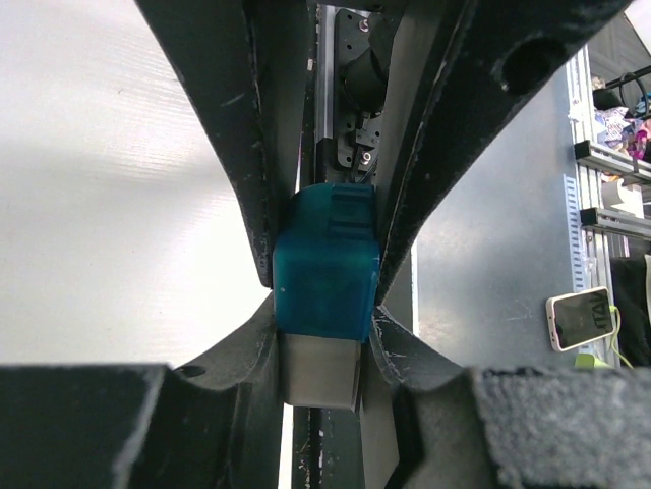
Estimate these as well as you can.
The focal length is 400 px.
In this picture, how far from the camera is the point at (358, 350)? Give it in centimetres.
10.8 centimetres
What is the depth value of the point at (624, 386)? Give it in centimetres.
3.3 centimetres
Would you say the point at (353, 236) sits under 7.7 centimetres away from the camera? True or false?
false
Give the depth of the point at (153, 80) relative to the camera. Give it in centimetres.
35.9 centimetres
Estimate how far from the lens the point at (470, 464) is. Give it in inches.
1.4 inches
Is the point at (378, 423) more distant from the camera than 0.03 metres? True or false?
true
